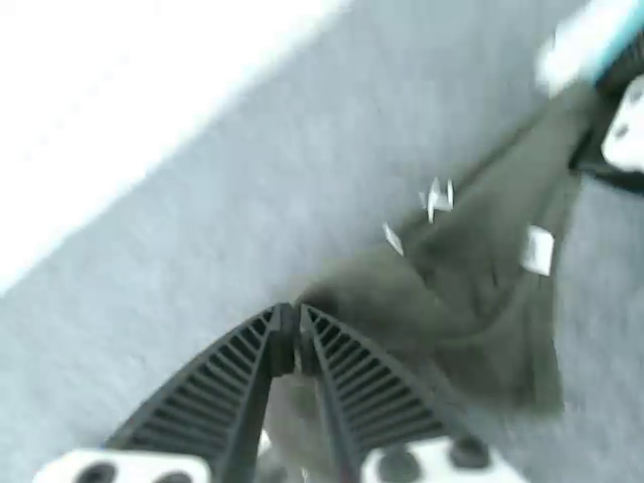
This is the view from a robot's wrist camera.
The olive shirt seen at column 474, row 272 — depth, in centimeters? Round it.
30 centimeters.

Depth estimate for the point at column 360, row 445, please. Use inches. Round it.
3 inches.

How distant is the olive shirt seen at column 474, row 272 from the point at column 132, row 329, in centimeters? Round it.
26 centimeters.

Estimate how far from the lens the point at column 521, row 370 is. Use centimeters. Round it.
29 centimeters.

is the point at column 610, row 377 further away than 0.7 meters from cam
No.

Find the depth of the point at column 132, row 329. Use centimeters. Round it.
37 centimeters.

